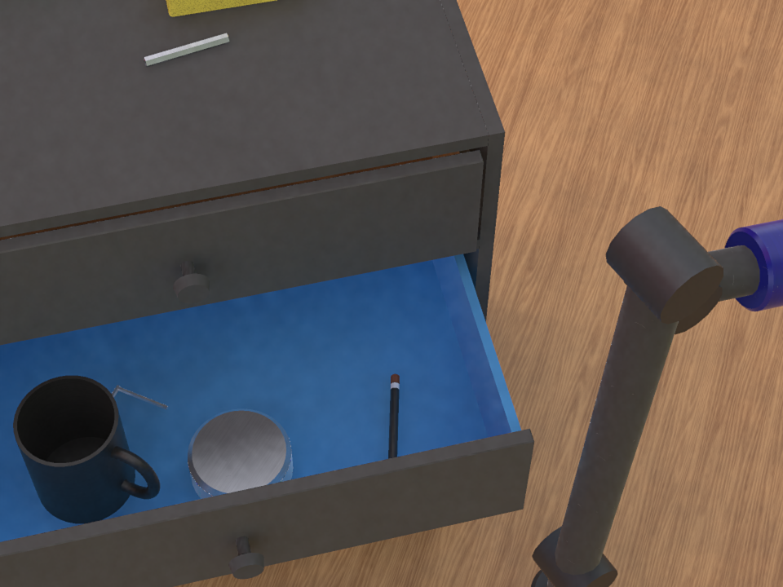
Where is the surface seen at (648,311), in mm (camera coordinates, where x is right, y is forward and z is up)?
(177, 1086, -13)

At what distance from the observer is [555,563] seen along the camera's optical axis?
1.443 m

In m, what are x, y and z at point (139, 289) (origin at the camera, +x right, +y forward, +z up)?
(-0.194, 1.206, 0.003)

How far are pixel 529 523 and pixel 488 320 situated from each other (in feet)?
0.811

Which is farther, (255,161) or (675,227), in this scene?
(255,161)

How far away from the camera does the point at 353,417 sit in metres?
1.339

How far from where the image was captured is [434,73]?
47.54 inches

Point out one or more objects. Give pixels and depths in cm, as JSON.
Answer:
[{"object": "pen", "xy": [394, 416], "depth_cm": 133.2}, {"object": "hex key", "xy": [138, 396], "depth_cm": 134.6}]

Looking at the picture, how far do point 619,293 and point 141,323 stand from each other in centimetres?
59.8

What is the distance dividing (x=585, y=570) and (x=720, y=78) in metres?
0.760

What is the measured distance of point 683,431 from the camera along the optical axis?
1655mm

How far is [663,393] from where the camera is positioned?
1.681 metres

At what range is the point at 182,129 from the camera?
1.176 meters

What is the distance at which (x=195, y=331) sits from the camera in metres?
1.387

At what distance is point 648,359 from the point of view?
3.719 feet

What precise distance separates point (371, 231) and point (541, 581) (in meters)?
0.474

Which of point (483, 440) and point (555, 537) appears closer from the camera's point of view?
point (483, 440)

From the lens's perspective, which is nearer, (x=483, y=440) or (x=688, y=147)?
(x=483, y=440)
